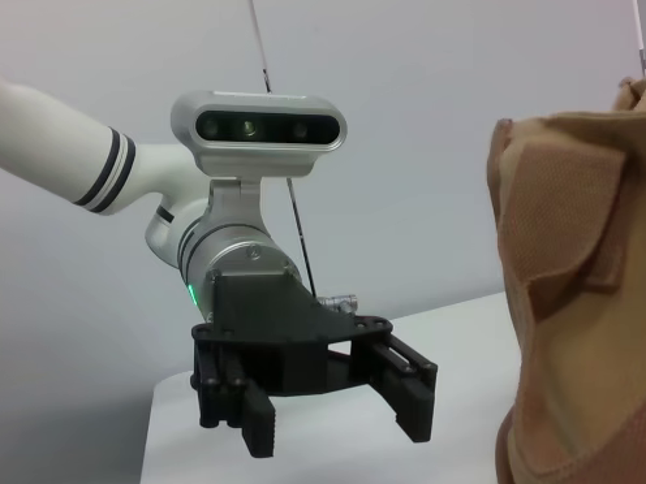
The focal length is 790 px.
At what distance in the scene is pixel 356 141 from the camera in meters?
0.853

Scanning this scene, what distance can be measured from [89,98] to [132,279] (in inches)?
7.45

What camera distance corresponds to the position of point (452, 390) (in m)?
0.615

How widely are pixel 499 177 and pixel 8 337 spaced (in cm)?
57.4

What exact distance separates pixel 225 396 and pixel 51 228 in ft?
1.645

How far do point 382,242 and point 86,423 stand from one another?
1.214ft

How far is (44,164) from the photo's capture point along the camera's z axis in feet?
1.717

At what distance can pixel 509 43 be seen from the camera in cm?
85.9

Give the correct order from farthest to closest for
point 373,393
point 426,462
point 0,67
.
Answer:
point 0,67 > point 373,393 > point 426,462

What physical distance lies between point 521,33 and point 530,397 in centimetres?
56.0

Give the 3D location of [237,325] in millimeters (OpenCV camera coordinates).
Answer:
(-41, 41, 379)

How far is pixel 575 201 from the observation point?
381 millimetres

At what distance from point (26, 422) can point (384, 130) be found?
1.593ft

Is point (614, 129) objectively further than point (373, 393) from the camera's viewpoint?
No

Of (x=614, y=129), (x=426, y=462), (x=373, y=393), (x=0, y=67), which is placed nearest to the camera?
(x=614, y=129)

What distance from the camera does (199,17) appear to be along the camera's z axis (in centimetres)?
80.7

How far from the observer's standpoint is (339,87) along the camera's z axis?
2.761 ft

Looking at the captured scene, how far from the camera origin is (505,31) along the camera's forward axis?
33.72 inches

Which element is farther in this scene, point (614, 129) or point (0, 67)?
point (0, 67)

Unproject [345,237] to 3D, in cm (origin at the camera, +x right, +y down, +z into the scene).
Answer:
(2.5, -0.5, 86.7)

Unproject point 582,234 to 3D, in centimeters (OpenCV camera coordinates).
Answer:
(12.4, -0.3, 38.3)

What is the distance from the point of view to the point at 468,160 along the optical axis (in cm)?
87.2

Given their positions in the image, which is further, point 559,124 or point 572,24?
point 572,24
